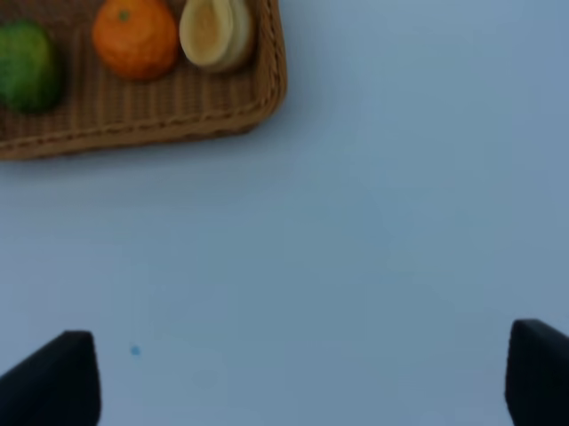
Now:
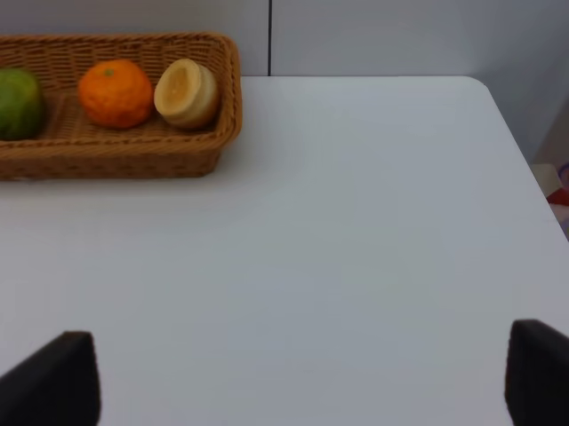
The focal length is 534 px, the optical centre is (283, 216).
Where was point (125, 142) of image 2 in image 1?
[161, 124]
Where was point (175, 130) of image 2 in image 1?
[210, 77]
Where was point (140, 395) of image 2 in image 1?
[222, 401]
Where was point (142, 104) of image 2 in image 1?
[168, 50]
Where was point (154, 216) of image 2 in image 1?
[203, 190]
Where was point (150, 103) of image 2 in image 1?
[176, 44]
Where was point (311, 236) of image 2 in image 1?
[375, 203]
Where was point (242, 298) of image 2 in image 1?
[308, 287]
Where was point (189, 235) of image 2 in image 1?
[244, 212]
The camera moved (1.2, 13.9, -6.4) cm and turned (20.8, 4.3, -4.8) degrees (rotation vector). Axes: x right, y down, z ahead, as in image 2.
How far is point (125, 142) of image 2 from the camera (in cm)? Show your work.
Match in image 1: (161, 124)
Lens distortion: small
Without the rotation = (161, 124) rotated by (-20.8, -4.3, 4.8) degrees = (118, 308)
Parallax in y = 308 − 142 = 166 px
Pixels from centre = 308 − 216 = 92 px
Depth = (focal length × move down − pixels from centre × move ahead) / parallax = (534 × 13.9 − 92 × (-6.4)) / 166 = (7422.6 − (-588.8)) / 166 = 8011.4 / 166 = 48.3 cm
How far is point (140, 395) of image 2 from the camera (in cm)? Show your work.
Match in image 1: (222, 401)
Lens distortion: small
Without the rotation = (222, 401) rotated by (-20.8, -4.3, 4.8) degrees = (133, 658)
Parallax in y = 658 − 395 = 263 px
Pixels from centre = 658 − 216 = 442 px
Depth = (focal length × move down − pixels from centre × move ahead) / parallax = (534 × 13.9 − 442 × (-6.4)) / 263 = (7422.6 − (-2828.8)) / 263 = 10251.4 / 263 = 39.0 cm
